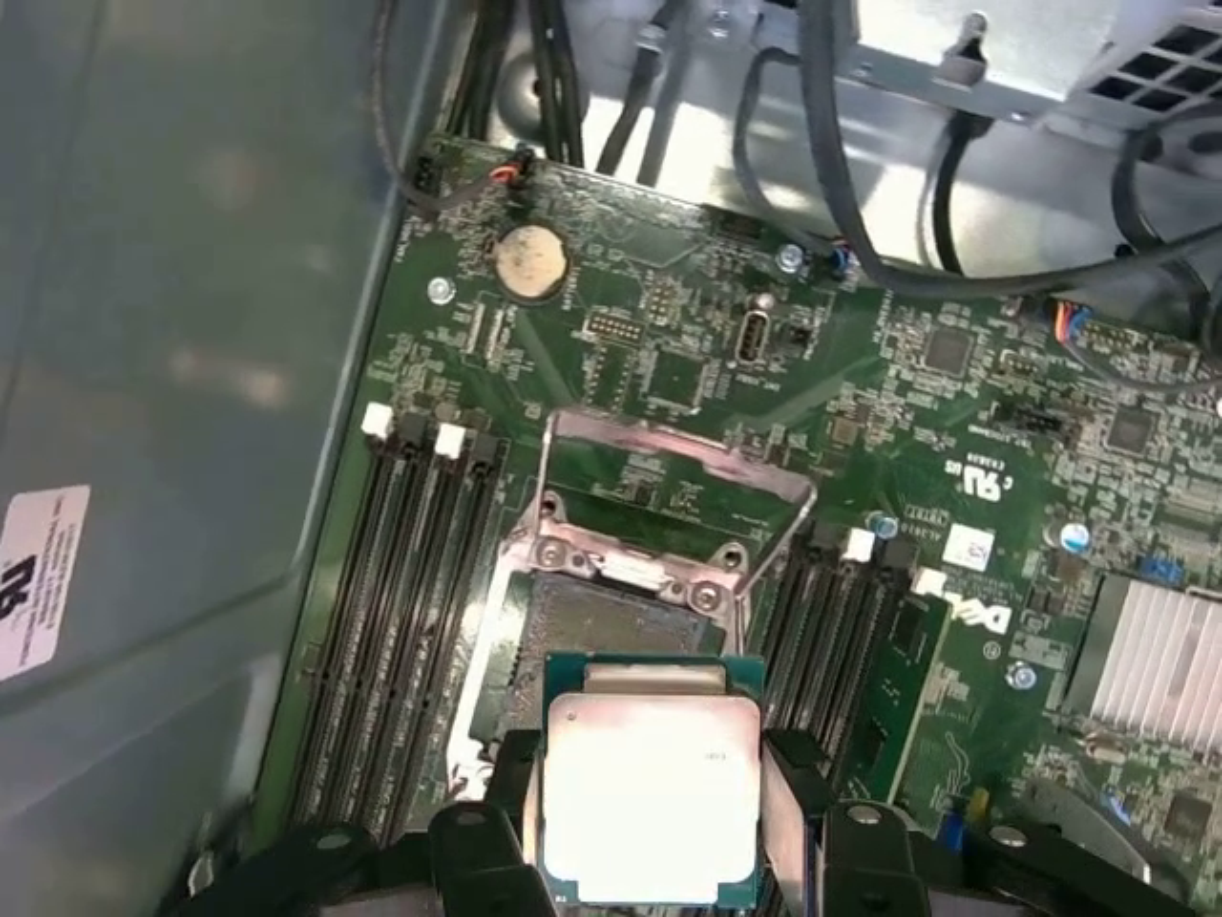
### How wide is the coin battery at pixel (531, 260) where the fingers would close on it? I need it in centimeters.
2.0 cm

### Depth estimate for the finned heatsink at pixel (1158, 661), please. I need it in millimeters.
214 mm

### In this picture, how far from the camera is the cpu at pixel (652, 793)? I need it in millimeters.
151 mm

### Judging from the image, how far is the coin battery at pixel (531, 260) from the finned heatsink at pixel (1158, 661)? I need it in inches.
8.4 in

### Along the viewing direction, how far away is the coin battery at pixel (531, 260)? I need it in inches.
8.5 in

